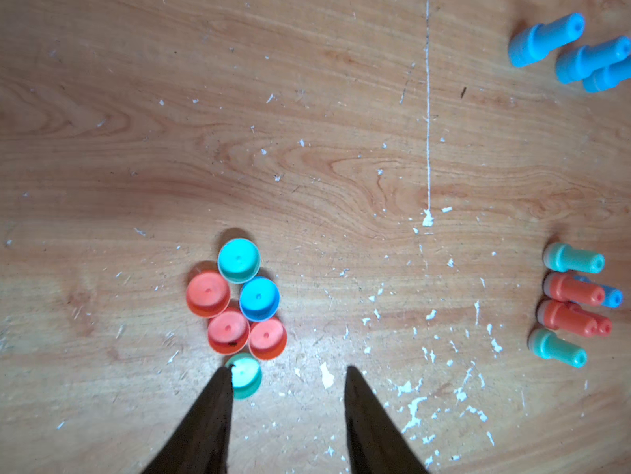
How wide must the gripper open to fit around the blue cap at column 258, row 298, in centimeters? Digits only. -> 2.6
